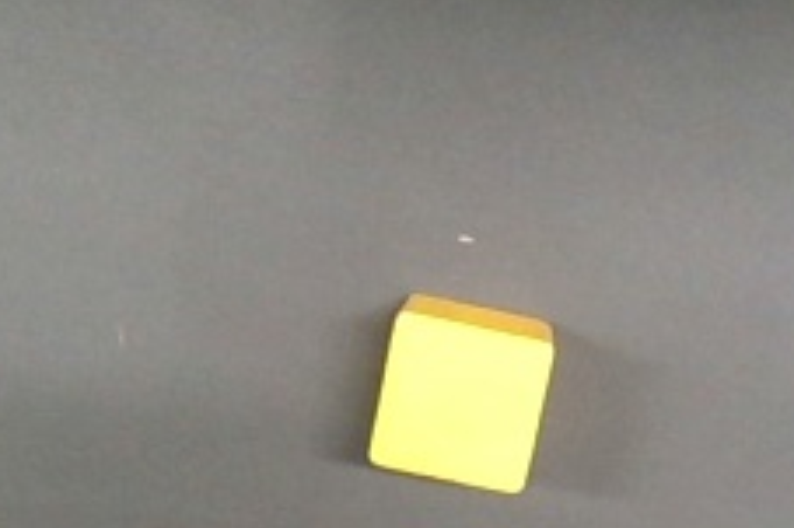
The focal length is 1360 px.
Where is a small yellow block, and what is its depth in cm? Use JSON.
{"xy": [466, 368], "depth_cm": 41.8}
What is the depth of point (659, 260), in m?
0.46
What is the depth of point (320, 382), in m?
0.47
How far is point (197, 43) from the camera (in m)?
0.45
